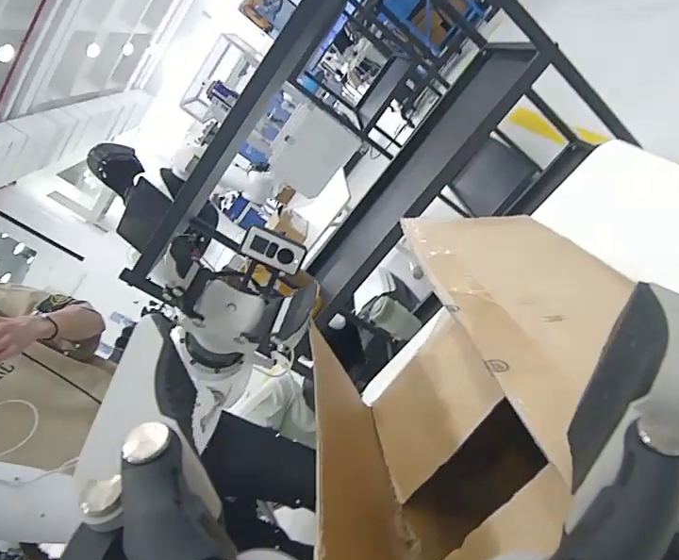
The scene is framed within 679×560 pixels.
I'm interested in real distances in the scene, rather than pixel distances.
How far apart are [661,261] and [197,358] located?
482mm

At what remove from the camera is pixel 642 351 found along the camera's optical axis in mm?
77

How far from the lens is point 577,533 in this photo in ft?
0.206

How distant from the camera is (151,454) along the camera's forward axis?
0.078 metres

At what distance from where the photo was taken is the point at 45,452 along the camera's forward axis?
0.926m

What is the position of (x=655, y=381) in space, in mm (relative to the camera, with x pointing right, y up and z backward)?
(53, -18, -69)

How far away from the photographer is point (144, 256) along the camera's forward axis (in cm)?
85.6

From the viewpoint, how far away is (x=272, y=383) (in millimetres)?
1633

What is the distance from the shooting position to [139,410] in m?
0.092

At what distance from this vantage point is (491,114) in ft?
2.325

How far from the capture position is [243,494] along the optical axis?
1068 millimetres

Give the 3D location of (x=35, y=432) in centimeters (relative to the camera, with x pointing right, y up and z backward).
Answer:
(-56.1, -28.4, -93.4)

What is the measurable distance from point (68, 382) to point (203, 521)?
1.072 meters

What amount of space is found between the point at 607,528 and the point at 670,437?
1.8 centimetres

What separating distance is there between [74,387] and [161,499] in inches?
41.90

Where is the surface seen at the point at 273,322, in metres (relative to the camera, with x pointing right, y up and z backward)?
(-0.060, -0.041, -0.436)
